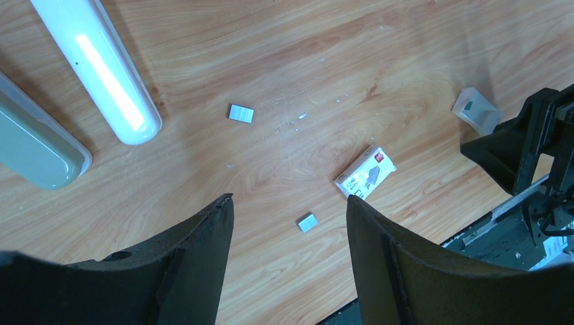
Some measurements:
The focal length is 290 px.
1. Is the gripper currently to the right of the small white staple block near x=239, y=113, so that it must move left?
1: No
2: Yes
2
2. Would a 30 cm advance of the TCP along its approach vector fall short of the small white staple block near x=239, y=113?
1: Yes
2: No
2
